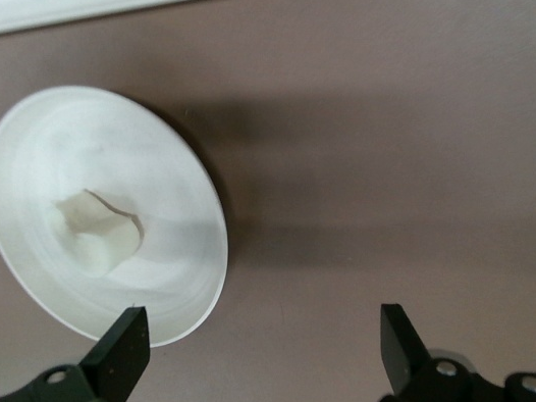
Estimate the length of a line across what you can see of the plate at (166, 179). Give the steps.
Actual size ≈ 19.6 cm
Opposite edges: (16, 105), (195, 329)
Size in the image = √((195 - 16)² + (329 - 105)²) = 287 px
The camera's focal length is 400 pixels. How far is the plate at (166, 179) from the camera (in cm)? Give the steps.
Distance = focal length × actual size / size in the image = 400 × 19.6 / 287 = 27.3 cm
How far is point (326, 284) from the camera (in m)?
0.270
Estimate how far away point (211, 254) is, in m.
0.275
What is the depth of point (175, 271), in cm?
29.5
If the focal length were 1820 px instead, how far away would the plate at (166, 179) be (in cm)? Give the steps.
Distance = focal length × actual size / size in the image = 1820 × 19.6 / 287 = 124.3 cm
